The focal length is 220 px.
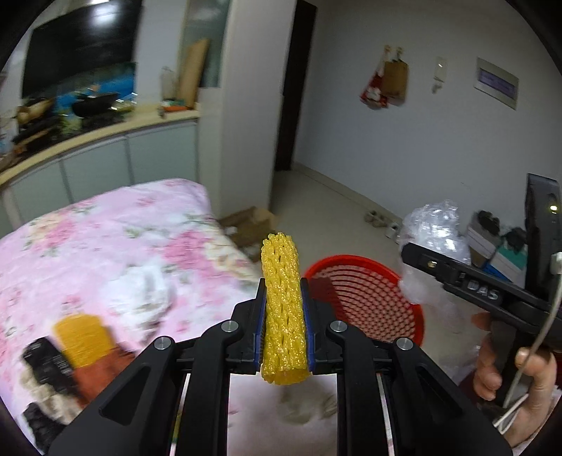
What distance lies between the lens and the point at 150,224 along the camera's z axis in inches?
12.56

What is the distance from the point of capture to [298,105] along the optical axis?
2003 mm

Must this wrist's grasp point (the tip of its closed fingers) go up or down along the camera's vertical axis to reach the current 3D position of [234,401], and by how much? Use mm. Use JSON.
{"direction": "down", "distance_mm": 113}

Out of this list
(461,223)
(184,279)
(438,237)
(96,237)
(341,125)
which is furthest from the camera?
(341,125)

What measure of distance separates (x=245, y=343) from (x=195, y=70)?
118.3cm

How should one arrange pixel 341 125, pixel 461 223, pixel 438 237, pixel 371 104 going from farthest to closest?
pixel 341 125
pixel 371 104
pixel 461 223
pixel 438 237

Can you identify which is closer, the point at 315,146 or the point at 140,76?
the point at 140,76

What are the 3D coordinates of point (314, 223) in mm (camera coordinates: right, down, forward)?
(257, -69, 1609)

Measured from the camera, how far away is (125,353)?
0.490 ft

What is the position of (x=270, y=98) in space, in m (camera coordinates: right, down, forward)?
(-0.048, -0.623, 0.865)

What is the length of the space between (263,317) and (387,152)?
1.921 meters

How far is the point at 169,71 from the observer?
0.990m

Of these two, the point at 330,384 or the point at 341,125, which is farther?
the point at 341,125

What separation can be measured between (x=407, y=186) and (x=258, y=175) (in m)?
1.288

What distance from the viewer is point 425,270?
135mm

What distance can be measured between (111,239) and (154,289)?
0.517 ft

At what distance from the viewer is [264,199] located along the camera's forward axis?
48.23 inches

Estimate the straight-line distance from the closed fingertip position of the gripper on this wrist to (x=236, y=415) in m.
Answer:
0.127

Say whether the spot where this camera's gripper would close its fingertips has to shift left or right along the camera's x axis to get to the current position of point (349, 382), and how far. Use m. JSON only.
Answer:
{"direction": "right", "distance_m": 0.019}

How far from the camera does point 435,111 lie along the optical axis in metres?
1.134

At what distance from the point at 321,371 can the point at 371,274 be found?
32.6 cm

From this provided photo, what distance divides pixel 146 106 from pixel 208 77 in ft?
2.167

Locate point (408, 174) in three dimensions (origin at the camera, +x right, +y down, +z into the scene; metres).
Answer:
(1.063, -0.488, 1.532)

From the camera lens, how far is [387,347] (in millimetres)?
66

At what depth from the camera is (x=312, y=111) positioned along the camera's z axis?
1.989m

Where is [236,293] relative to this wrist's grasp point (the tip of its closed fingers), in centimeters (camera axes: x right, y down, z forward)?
(-5.1, 3.5, 11.0)

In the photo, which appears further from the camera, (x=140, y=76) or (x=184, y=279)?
(x=140, y=76)
